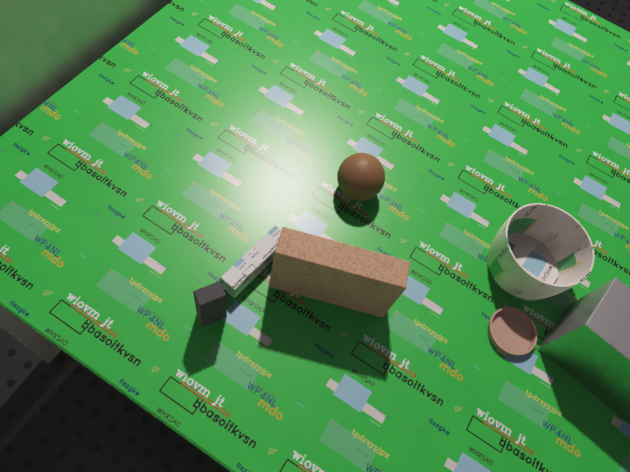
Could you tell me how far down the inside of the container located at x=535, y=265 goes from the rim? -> approx. 69 millimeters
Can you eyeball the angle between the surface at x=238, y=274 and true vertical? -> approx. 90°
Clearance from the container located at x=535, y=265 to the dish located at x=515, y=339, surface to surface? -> approx. 18 millimeters
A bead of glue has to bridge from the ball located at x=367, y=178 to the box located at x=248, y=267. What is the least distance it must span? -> approx. 106 millimeters
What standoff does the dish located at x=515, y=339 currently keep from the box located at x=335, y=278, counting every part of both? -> approx. 139 millimeters
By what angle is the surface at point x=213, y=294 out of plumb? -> approx. 89°
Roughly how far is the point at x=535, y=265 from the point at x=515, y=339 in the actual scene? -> approx. 119 millimeters
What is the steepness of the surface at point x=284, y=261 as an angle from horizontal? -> approx. 90°
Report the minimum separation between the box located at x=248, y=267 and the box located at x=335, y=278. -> approx. 5 millimeters
